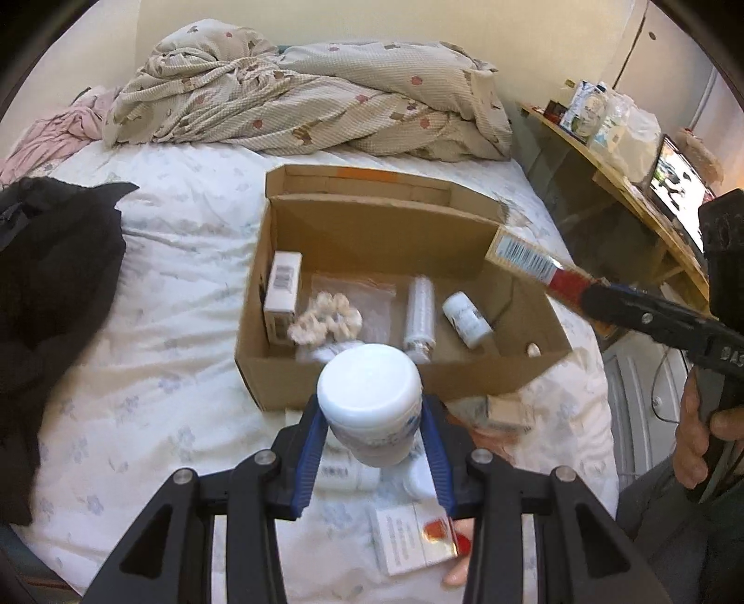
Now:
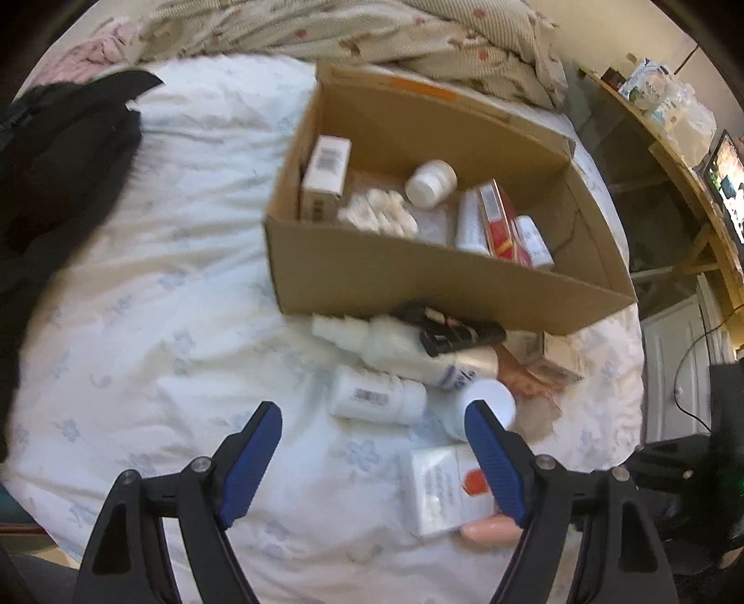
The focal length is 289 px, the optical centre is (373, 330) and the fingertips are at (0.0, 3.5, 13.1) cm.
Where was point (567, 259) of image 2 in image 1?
[507, 325]
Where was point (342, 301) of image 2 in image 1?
[306, 400]
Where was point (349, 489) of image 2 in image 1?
[328, 543]
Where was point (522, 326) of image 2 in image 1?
[466, 394]
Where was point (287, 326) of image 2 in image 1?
[266, 421]
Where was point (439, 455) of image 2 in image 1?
[399, 511]
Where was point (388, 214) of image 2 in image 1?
[335, 315]
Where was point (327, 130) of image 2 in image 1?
[280, 245]
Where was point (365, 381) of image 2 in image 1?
[328, 460]
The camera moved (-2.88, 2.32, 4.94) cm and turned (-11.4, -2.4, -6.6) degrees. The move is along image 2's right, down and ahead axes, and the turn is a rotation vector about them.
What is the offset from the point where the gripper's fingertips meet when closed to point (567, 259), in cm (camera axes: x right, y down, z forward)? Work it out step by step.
Same point in image 1: (507, 325)
Lens distortion: too large to triangulate
Depth: about 24.1 cm
Right of the camera: about 20.0 cm
Down from the camera: about -7.2 cm
From the fingertips = (right, down, depth) - fingertips = (20.0, -7.2, 24.1) - (0.0, 3.5, 13.1) = (20.0, -10.7, 11.0) cm
Between the fingers? no
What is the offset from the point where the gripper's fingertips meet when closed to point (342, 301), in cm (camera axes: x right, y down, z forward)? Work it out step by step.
Same point in image 1: (306, 400)
Lens distortion: too large to triangulate
Depth: about 18.2 cm
Right of the camera = (x - centre x) * depth / focal length = (342 - 373) * 18.2 / 289 = -2.0 cm
Down from the camera = (y - centre y) * depth / focal length = (301 - 330) * 18.2 / 289 = -1.8 cm
From the fingertips = (right, down, depth) - fingertips = (-2.0, -1.8, 18.2) - (0.0, 3.5, 13.1) = (-2.0, -5.3, 5.1) cm
Between the fingers? no
